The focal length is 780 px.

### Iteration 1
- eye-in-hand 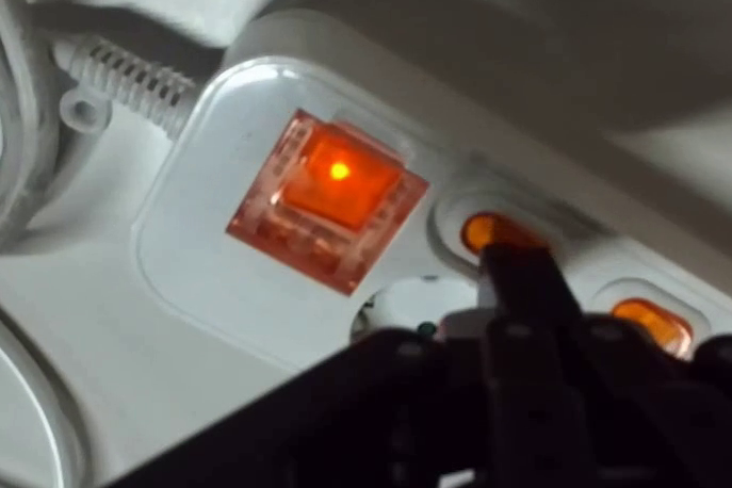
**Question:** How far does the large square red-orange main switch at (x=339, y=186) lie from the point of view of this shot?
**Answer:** approx. 0.170 metres

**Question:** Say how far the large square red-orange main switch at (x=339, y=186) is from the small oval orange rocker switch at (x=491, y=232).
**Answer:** approx. 0.036 metres


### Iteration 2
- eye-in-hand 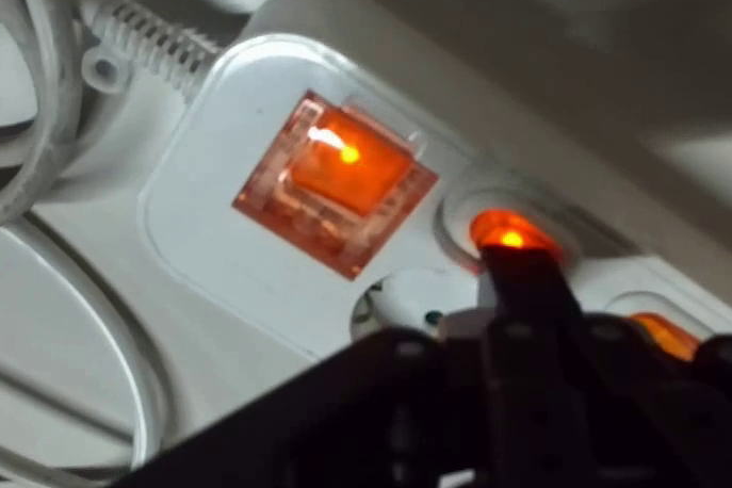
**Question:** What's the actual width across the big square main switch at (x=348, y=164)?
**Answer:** approx. 0.032 metres

